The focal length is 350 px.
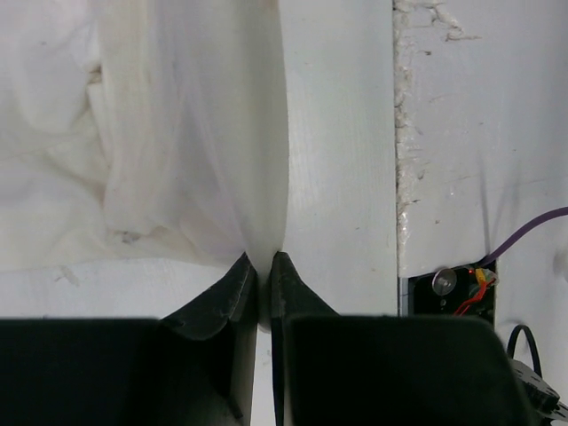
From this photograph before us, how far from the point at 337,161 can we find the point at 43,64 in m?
0.23

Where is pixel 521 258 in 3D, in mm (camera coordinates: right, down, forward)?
(274, 46, 390)

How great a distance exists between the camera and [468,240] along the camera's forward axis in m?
0.36

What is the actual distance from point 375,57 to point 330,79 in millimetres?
45

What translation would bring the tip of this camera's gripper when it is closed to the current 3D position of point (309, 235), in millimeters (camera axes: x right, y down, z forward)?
(31, -2, 163)

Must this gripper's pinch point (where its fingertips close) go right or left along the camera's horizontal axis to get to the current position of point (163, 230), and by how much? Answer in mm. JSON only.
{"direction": "left", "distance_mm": 86}

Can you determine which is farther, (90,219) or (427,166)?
(427,166)

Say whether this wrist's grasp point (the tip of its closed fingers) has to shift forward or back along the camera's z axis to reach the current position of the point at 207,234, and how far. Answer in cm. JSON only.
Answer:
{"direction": "forward", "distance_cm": 12.2}

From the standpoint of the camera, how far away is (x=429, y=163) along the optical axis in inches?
12.97

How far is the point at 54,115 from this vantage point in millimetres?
239

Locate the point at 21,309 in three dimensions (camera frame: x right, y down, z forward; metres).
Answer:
(-0.198, 0.069, 0.262)

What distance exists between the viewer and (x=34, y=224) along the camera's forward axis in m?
0.25

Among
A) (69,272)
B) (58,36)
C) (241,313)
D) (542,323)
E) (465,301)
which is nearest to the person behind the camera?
(241,313)

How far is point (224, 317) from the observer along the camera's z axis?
0.257 feet

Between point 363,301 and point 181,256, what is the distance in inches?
7.16

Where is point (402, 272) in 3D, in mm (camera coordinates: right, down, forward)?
(123, 55, 350)

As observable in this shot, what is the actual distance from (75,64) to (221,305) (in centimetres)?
23.3

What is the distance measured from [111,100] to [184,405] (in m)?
0.25

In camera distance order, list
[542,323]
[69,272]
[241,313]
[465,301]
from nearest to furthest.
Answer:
[241,313]
[69,272]
[465,301]
[542,323]

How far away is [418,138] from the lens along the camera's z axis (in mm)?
320

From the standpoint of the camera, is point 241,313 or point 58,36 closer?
point 241,313

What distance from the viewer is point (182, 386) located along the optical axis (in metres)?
0.05

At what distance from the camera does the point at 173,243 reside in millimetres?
278

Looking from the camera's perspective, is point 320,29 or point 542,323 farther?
point 542,323

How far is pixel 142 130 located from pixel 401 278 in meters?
0.28

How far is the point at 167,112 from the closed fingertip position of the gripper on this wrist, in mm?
150

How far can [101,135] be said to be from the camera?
248mm
